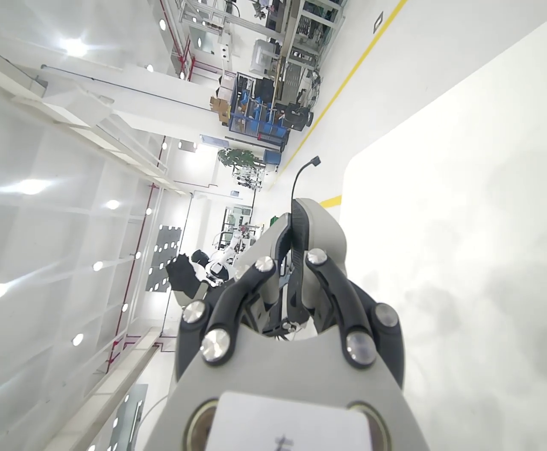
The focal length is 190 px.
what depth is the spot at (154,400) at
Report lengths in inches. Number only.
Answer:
207.7
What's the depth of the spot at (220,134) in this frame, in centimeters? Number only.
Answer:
464.8
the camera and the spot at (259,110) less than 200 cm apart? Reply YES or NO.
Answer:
NO
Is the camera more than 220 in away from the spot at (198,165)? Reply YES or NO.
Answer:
YES
